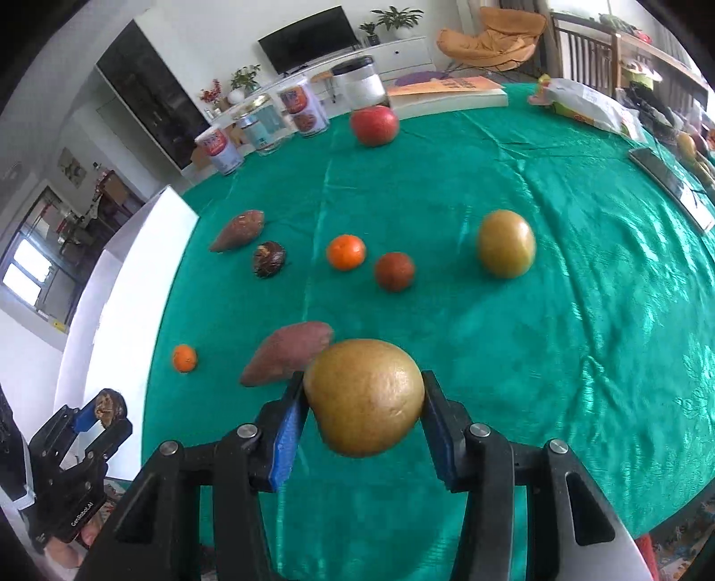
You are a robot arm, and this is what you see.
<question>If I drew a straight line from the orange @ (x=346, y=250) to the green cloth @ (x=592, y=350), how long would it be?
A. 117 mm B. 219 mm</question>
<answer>B</answer>
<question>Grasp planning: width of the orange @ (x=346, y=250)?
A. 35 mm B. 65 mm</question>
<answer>A</answer>
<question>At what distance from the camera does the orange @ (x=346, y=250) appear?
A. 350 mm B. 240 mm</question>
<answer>B</answer>
